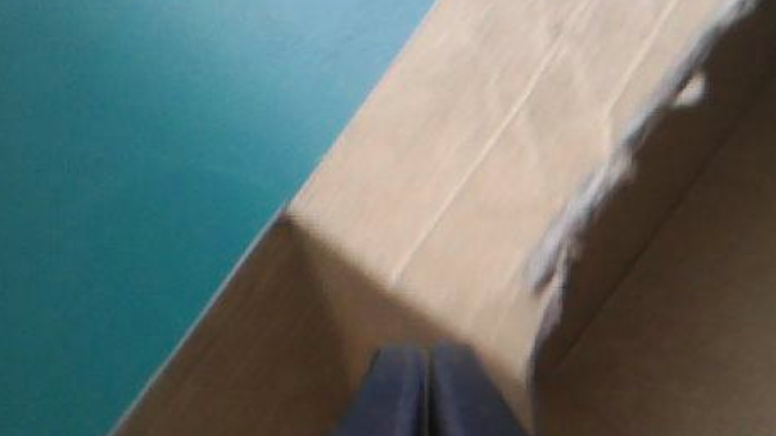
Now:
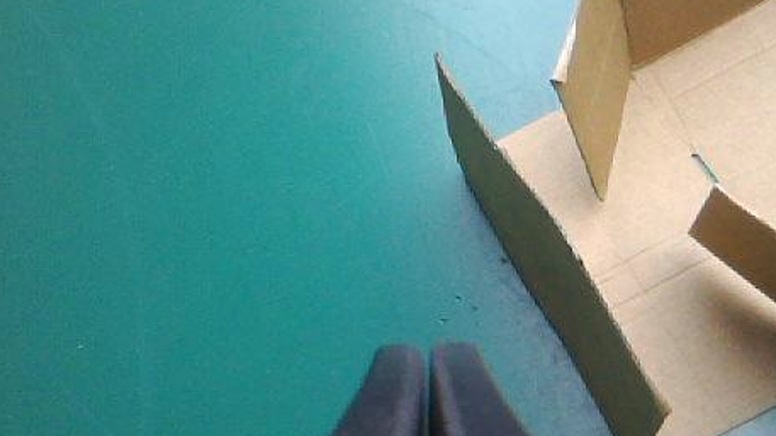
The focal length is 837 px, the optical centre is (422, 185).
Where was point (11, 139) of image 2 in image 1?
out of view
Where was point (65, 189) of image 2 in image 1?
out of view
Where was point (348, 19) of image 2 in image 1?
[98, 171]
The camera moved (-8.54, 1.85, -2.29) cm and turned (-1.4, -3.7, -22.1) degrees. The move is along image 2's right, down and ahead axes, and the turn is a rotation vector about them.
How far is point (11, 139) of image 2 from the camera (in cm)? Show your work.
Same point in image 1: out of view, so can't triangulate
Depth by eye ≈ 50.3 cm
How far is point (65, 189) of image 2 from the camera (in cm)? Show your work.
Same point in image 1: out of view, so can't triangulate
Depth by eye ≈ 47.7 cm
